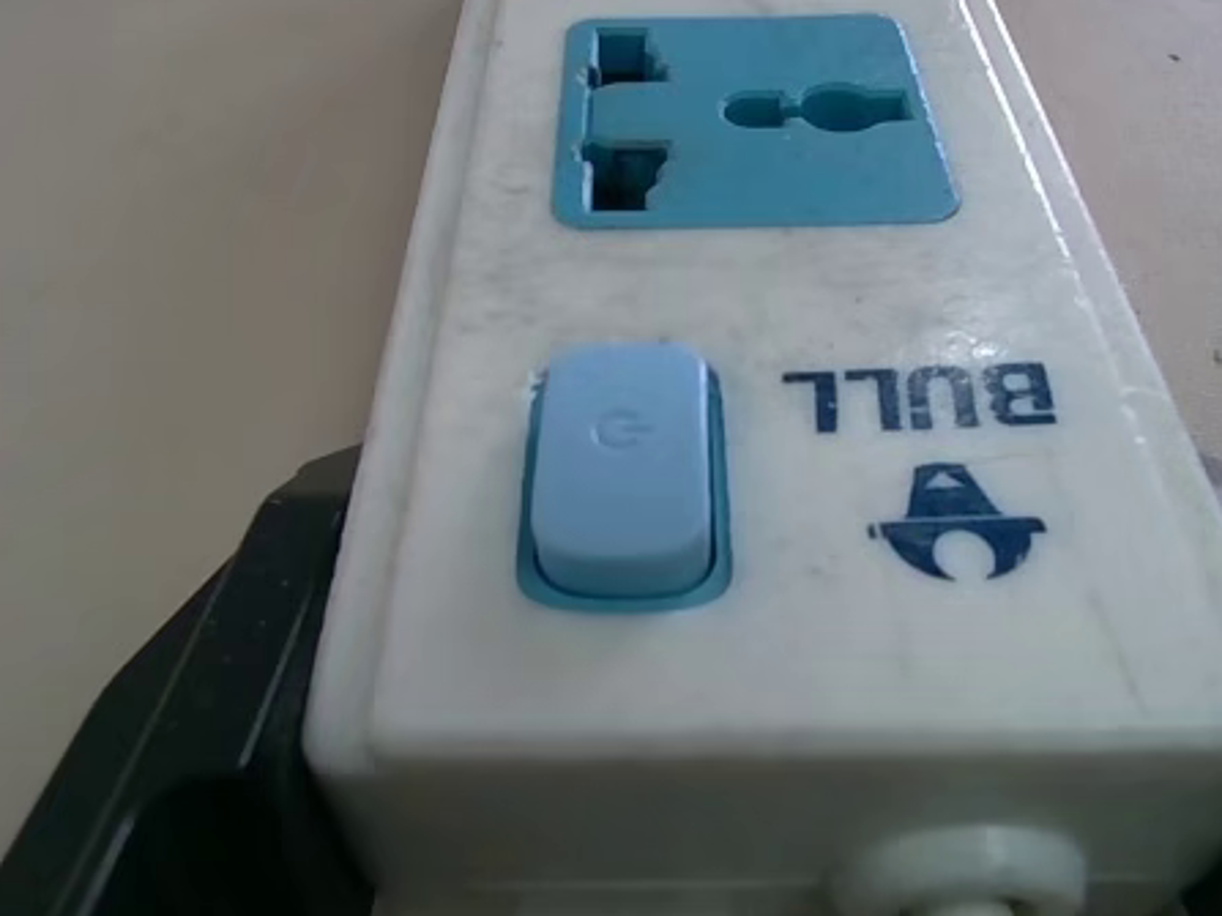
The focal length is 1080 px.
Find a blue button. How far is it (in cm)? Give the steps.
Pixel: (621, 518)
Endpoints: (531, 471), (709, 471)
Span in the image = 709 − 531 = 178 px
Actual span ≈ 1.1 cm
Distance = focal length × actual span / span in the image = 1080 × 1.1 / 178 = 6.7 cm
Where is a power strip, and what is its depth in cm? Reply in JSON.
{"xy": [791, 586], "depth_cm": 6.3}
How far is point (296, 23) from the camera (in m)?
0.177
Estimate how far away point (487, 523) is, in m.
0.066
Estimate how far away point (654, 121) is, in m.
0.093
